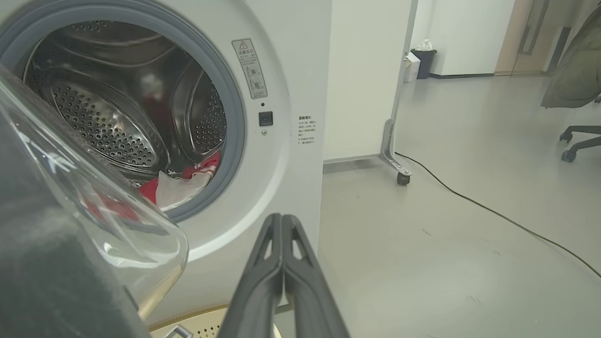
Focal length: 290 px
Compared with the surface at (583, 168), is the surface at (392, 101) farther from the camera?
no
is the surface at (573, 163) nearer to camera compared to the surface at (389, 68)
no
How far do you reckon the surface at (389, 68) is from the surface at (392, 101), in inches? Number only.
5.2
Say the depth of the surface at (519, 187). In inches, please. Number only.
46.1
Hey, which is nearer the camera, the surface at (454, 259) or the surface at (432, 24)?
surface at (454, 259)
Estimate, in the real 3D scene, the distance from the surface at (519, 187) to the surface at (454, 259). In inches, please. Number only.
23.6
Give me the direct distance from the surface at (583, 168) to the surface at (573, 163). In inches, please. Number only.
2.2
